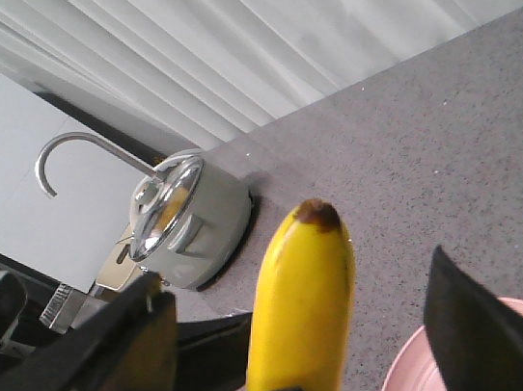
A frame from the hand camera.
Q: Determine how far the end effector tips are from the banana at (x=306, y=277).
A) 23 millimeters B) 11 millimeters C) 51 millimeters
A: C
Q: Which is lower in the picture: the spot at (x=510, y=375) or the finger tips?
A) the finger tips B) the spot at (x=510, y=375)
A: B
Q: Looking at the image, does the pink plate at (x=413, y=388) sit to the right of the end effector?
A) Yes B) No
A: A
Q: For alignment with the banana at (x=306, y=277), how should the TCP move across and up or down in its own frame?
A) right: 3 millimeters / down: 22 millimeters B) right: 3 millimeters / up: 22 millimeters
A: A
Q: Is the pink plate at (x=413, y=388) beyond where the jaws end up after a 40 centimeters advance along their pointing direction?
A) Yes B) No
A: B
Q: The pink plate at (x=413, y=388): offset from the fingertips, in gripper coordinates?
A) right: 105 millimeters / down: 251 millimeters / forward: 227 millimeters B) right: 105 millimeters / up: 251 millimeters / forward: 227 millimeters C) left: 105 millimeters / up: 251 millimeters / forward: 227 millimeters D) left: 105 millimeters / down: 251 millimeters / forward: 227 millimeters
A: A
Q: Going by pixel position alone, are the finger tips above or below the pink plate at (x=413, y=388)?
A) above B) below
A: A
